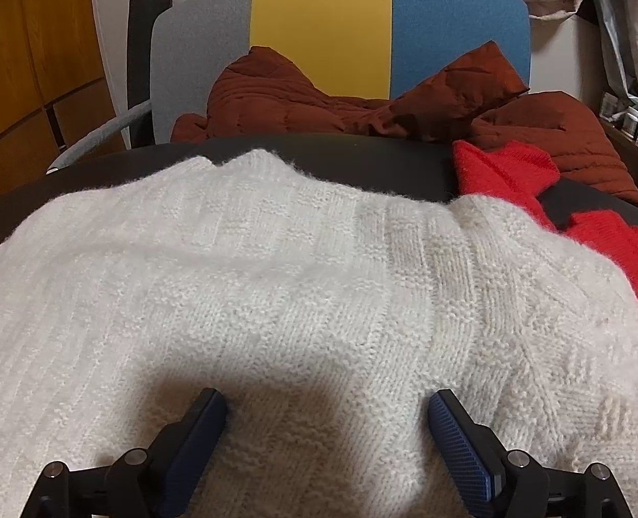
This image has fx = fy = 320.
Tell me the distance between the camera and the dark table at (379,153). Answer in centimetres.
29.2

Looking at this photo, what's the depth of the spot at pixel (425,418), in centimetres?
9.5

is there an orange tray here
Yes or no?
No

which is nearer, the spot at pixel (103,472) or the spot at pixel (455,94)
spot at pixel (103,472)

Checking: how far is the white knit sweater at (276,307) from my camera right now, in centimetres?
12.6

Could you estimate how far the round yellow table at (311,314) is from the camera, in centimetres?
Round yellow table not visible

